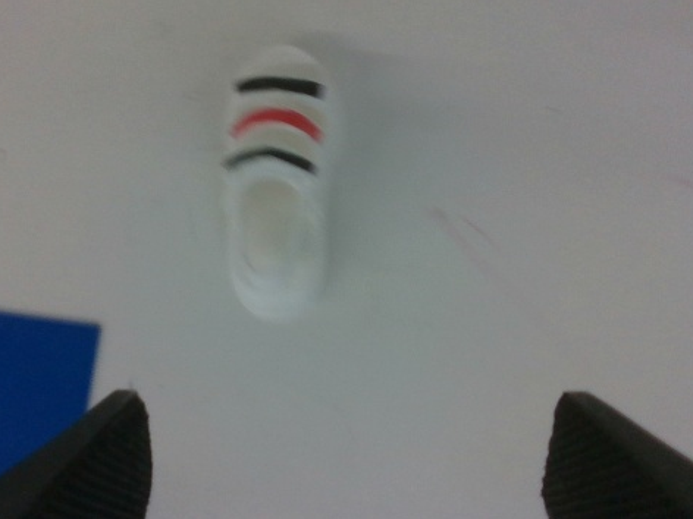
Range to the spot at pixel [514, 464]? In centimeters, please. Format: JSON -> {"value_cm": 32.2}
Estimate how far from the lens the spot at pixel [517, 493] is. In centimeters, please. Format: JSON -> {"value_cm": 32.0}
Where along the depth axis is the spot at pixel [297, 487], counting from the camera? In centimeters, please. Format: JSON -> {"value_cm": 32.2}
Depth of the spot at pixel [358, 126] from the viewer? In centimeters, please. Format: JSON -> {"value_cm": 34.7}
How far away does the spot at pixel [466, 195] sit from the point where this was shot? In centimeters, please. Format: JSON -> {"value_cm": 34.1}
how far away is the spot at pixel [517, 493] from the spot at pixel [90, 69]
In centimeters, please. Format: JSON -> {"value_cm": 30.7}
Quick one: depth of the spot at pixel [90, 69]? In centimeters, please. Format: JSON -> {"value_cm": 35.4}
